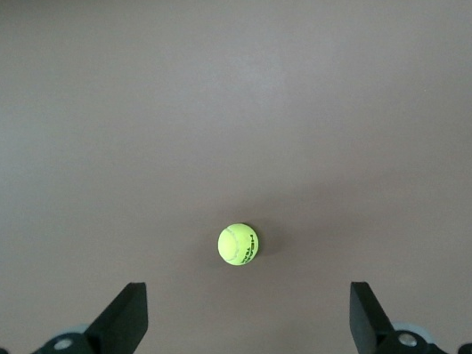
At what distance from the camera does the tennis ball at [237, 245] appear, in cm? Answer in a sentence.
From the viewpoint of this photo, the tennis ball at [237, 245] is 54 cm away.
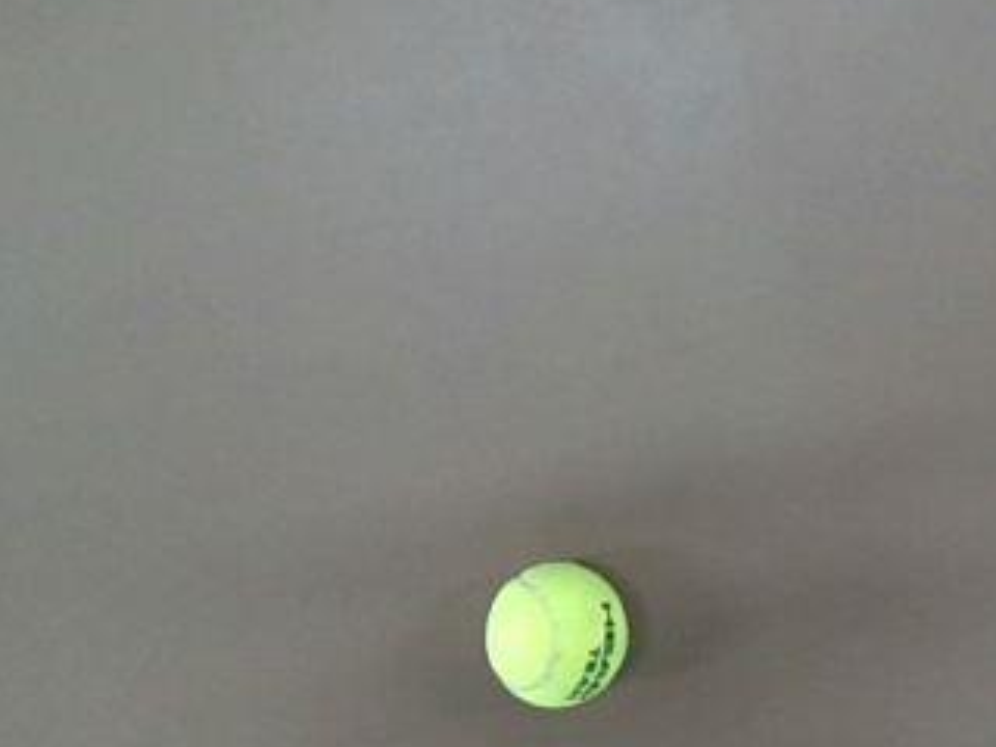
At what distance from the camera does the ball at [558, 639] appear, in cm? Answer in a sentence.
From the viewpoint of this photo, the ball at [558, 639] is 54 cm away.
